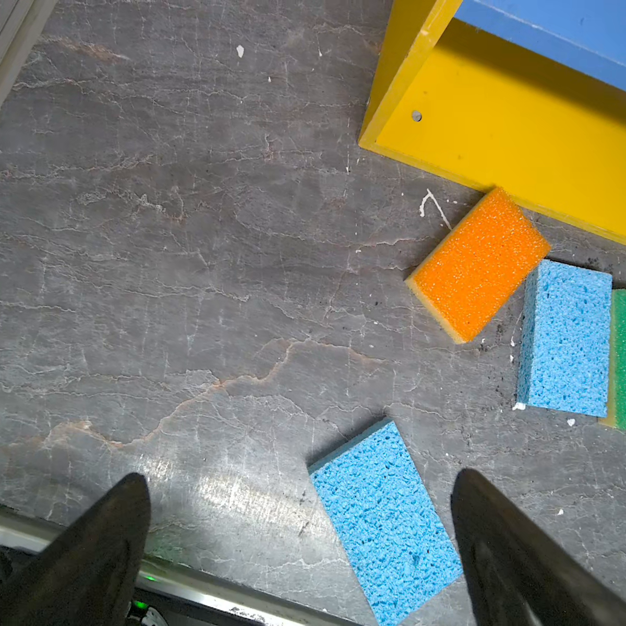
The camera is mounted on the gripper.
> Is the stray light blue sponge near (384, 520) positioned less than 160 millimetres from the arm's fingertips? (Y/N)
N
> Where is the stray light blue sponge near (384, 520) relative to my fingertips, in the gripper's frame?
right: 64 millimetres; down: 172 millimetres; forward: 103 millimetres
